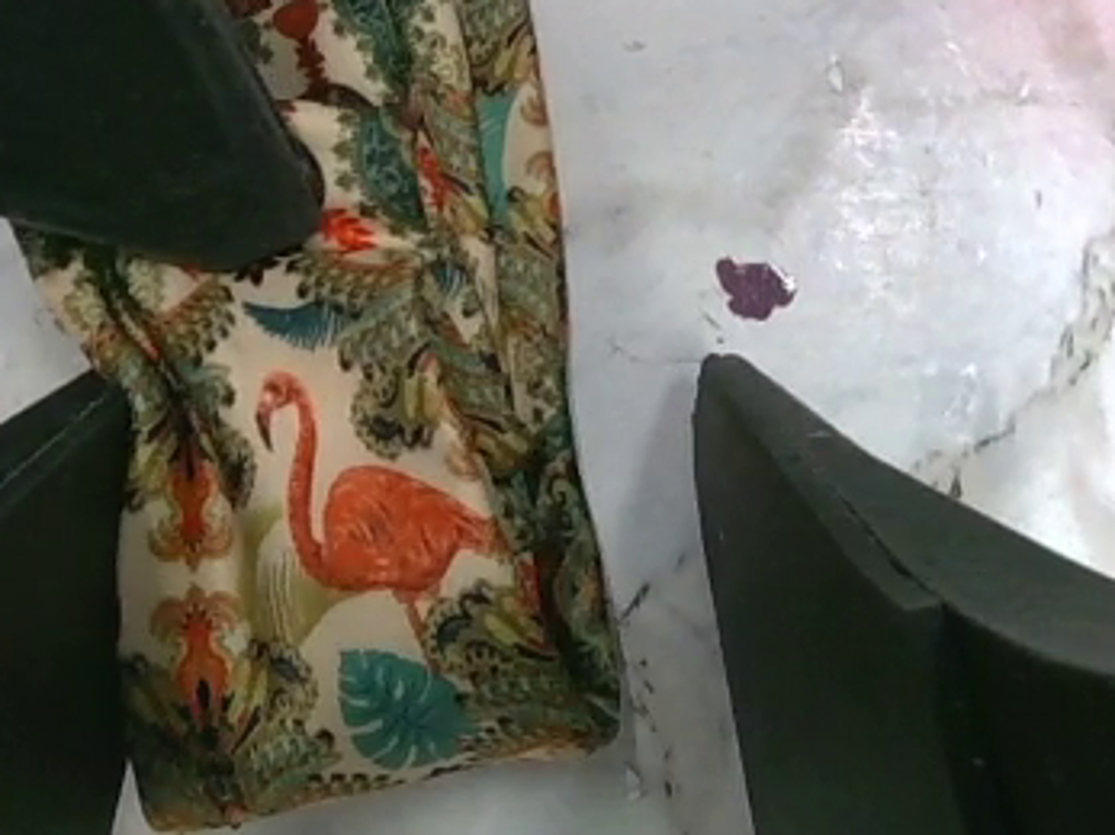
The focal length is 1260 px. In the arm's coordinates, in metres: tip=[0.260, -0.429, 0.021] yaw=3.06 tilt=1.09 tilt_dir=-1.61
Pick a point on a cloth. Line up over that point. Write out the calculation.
Cloth: at (364, 602)
Spot straight below the gripper: (430, 392)
Offset right in the image: about -0.003 m
Offset up in the image: about -0.022 m
Image right, in the arm's axes = (cos(yaw), sin(yaw)) = (cos(3.06), sin(3.06)) = (-0.997, 0.082)
Image up, in the arm's axes = (-sin(yaw), cos(yaw)) = (-0.082, -0.997)
Move = offset right * image right + offset up * image up = -0.003 * (-0.997, 0.082) + (-0.022) * (-0.082, -0.997) = (0.005, 0.022) m
Goal = tip + move = (0.260, -0.429) + (0.005, 0.022) = (0.265, -0.407) m
Length of the move = sqrt(0.005^2 + 0.022^2) = 0.023 m
Lined up to begin with (within 0.02 m)? 0.023 >= 0.02, so no
